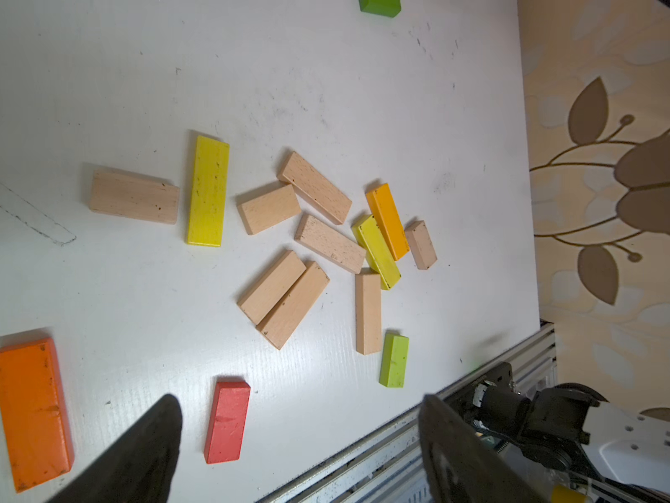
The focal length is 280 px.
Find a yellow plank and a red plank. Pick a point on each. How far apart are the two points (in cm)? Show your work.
Yellow plank: at (208, 194), depth ≈ 24.3 cm
Red plank: at (231, 397), depth ≈ 25.0 cm
Offset across the image ≈ 16.9 cm
Depth offset = 25.0 − 24.3 = 0.7 cm
Straight-line distance = √(offset across the image² + depth offset²) = √(16.9² + 0.7²) = 16.9 cm
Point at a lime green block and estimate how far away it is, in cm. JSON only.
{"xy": [395, 344], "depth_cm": 35.4}
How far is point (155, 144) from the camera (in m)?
0.23
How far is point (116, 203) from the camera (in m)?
0.21
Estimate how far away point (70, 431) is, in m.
0.20
